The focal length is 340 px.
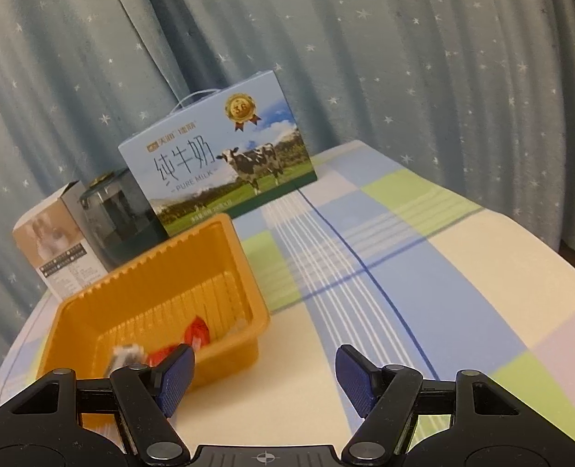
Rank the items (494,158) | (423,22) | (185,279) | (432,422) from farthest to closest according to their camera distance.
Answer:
1. (494,158)
2. (423,22)
3. (185,279)
4. (432,422)

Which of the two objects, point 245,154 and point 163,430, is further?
point 245,154

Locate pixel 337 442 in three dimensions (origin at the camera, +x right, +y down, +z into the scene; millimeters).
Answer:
(37, 144, 207)

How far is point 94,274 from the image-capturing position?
56.6 cm

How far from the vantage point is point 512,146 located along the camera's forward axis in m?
0.87

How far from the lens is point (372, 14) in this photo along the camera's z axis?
25.17 inches

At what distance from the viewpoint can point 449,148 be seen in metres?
0.87

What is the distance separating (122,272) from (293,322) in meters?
0.23

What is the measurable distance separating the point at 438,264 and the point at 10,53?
910 mm

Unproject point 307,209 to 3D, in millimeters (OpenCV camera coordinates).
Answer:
(30, -35, 512)

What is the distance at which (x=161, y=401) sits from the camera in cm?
8.5

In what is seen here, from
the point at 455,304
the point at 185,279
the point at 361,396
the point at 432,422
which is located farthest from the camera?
the point at 185,279

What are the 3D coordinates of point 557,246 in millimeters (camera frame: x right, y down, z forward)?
(970, 15, 957)

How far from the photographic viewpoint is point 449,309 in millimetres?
268

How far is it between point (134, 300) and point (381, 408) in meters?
0.41

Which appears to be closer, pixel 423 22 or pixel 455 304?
pixel 455 304

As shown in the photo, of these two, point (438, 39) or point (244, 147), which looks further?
point (438, 39)

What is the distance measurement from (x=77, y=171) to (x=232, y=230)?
550mm

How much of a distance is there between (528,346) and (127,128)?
2.687ft

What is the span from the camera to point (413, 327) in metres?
0.27

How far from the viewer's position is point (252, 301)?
273mm

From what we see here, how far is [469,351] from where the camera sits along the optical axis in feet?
0.74

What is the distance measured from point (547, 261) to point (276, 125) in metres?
0.43
